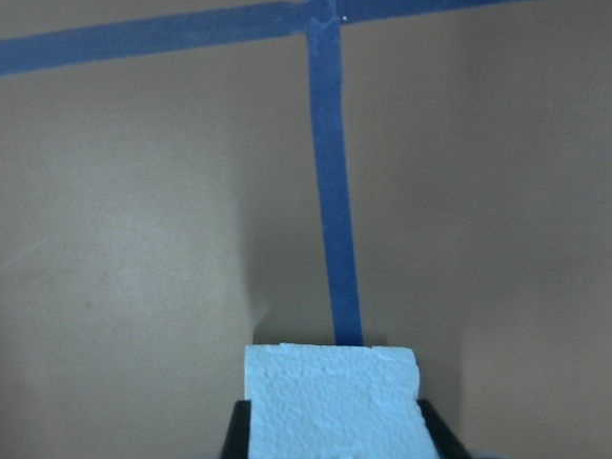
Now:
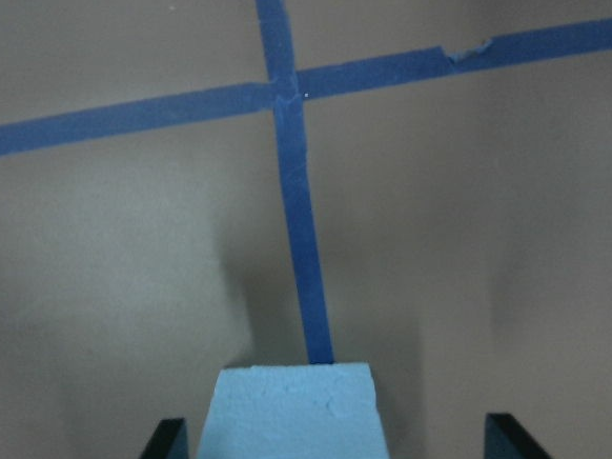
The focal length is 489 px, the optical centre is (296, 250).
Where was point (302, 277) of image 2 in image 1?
[329, 227]
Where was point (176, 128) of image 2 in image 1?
[195, 52]
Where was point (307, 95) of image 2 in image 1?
[345, 18]
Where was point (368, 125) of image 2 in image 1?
[412, 57]
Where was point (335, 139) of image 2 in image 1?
[375, 71]
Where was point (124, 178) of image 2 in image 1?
[135, 108]
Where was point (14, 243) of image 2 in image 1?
[7, 180]
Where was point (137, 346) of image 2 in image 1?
[143, 300]
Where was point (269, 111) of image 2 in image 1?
[302, 35]
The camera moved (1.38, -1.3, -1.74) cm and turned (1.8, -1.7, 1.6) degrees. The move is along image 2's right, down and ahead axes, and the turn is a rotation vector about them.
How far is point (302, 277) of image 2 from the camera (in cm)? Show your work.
In image 1: (329, 227)
Lens distortion: small
With the camera's turn undone = (329, 227) rotated by (-1.8, 1.7, -1.6) degrees = (343, 241)
Shift in x = 343 − 302 = 41 px
Pixels from centre = 343 − 296 = 47 px
Depth = (focal length × move right − pixels from centre × move ahead) / shift = (489 × 1.38 − 47 × (-1.74)) / 41 = (674.82 − (-81.78)) / 41 = 756.6 / 41 = 18.5 cm
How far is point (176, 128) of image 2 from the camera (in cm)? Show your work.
In image 1: (195, 52)
Lens distortion: small
With the camera's turn undone = (195, 52) rotated by (-1.8, 1.7, -1.6) degrees = (206, 73)
Shift in y = 73 − 128 = -55 px
Pixels from centre = 73 − 250 = -177 px
Depth = (focal length × move down − pixels from centre × move ahead) / shift = (489 × (-1.3) − (-177) × (-1.74)) / (-55) = (-635.7 − 307.98) / (-55) = -943.68 / (-55) = 17.2 cm
